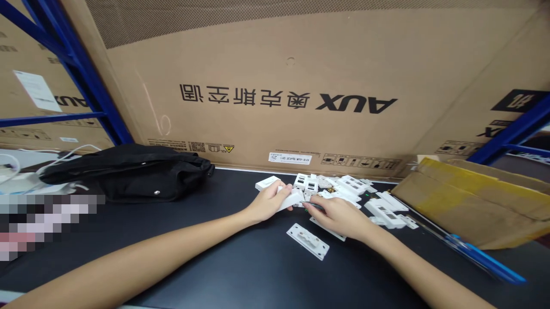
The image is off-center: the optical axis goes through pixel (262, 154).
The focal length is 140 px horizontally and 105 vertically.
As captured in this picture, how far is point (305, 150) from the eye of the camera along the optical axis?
0.452 m

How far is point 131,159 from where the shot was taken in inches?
12.80

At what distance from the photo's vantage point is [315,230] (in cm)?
30.1

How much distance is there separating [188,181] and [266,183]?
0.657ft

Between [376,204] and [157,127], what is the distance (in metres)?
0.700

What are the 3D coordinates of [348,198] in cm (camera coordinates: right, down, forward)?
(25.2, 17.0, 40.1)

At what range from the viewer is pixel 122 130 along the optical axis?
1.442ft

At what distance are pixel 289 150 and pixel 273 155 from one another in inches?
2.28

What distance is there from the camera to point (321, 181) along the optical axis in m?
0.462

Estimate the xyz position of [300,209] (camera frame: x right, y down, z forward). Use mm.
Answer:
(96, 187, 346)

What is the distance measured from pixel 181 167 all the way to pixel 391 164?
0.653 meters

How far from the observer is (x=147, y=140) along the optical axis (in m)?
0.470

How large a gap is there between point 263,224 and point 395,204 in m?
0.387

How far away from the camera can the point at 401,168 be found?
0.476m

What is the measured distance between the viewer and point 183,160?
35.2 cm

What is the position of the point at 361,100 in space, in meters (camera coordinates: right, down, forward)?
(0.254, -0.184, 0.353)

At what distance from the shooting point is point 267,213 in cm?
26.7

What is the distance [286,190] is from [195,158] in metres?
0.247
